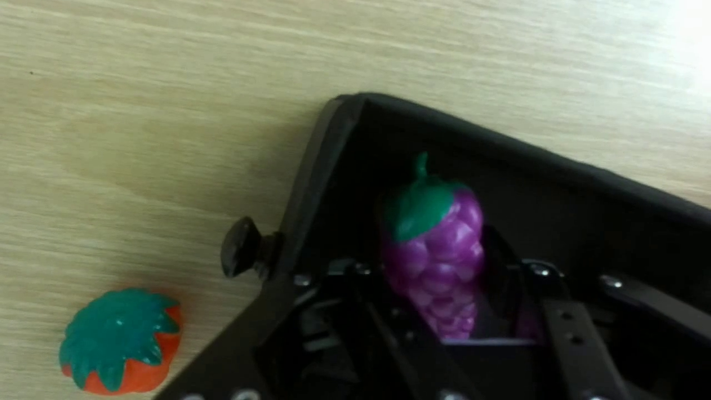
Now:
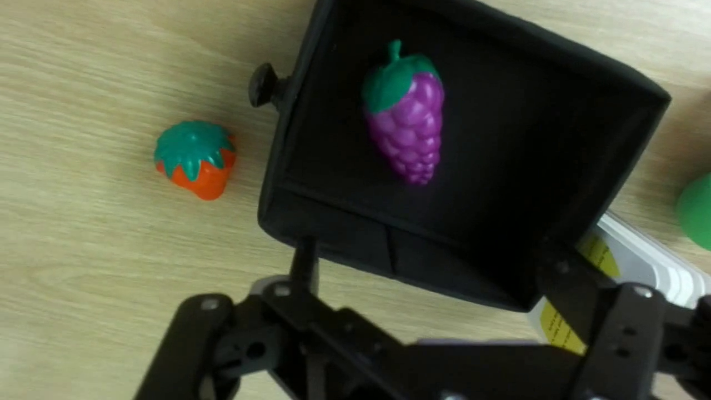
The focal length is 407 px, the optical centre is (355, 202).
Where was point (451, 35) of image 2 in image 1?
[451, 161]
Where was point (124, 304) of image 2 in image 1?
out of view
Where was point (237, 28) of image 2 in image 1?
[179, 167]
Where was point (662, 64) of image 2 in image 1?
[696, 174]
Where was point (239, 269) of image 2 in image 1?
out of view
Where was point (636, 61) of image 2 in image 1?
[666, 173]
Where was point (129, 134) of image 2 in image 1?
[32, 309]
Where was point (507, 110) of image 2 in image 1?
[526, 241]
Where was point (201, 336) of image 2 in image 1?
on the gripper
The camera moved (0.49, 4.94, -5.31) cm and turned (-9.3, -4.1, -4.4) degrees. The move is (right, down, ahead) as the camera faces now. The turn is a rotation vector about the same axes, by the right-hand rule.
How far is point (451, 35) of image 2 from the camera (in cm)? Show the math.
Same point in image 1: (451, 161)
Lens distortion: small
With the camera's turn undone = (451, 161) rotated by (9.3, 4.1, 4.4) degrees = (491, 100)
Disparity in y = 100 - 35 = 65 px
Pixels from centre = 100 - 202 = -102 px
Depth = (focal length × move down - pixels from centre × move ahead) / disparity = (407 × 4.94 - (-102) × (-5.31)) / 65 = (2010.58 - 541.62) / 65 = 1468.96 / 65 = 22.6 cm
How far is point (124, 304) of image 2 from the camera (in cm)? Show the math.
Same point in image 1: out of view, so can't triangulate
Estimated depth ≈ 31.3 cm
